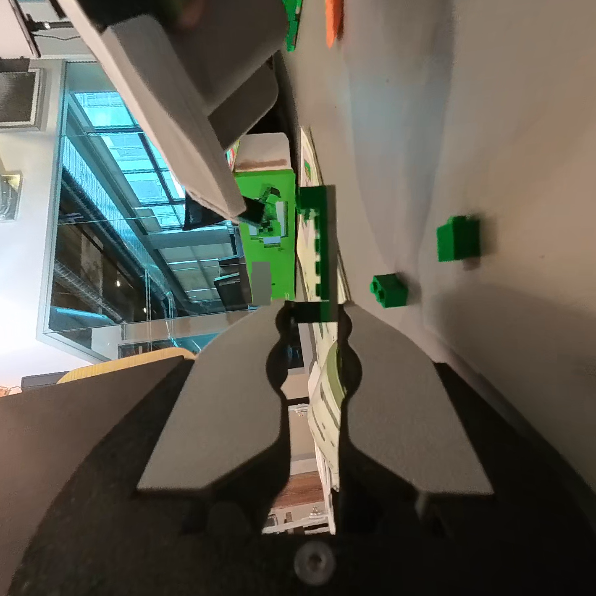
Range to the point at (471, 73)?
9.0 cm
Range to the long dark green brick strip @ (322, 247)?
12.1 cm
Range to the point at (378, 218)?
16.4 cm
Range to the point at (593, 475)?
6.0 cm
Range to the point at (406, 52)?
12.3 cm
